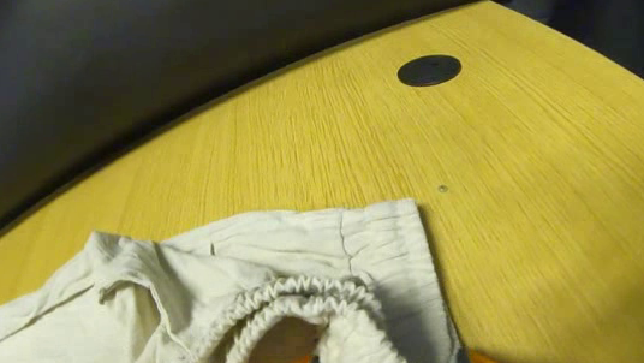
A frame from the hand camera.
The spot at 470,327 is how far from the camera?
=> 139 mm
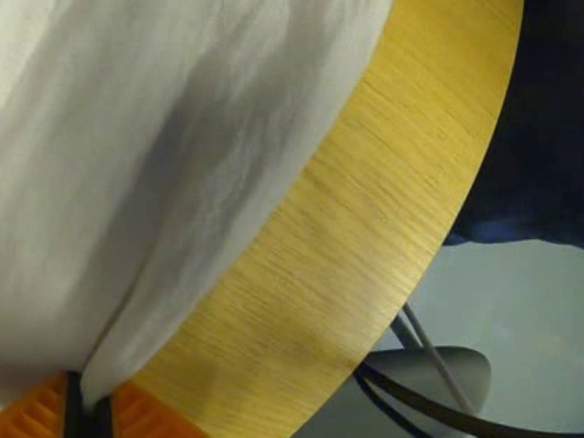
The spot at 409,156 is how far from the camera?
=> 171 mm
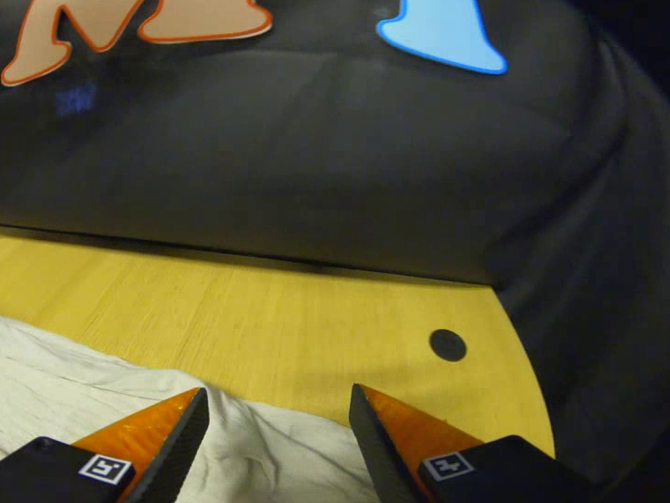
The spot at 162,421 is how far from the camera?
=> 86 mm
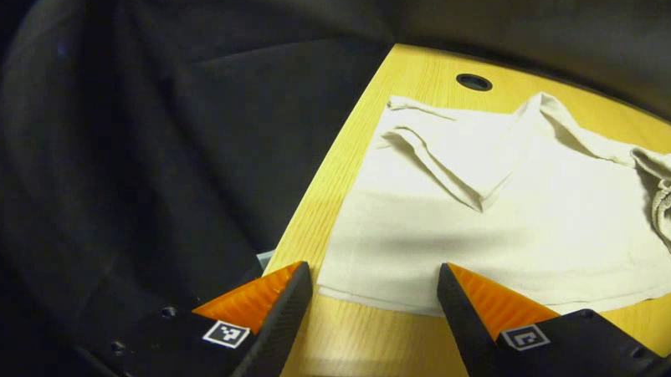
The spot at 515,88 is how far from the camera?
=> 284 mm
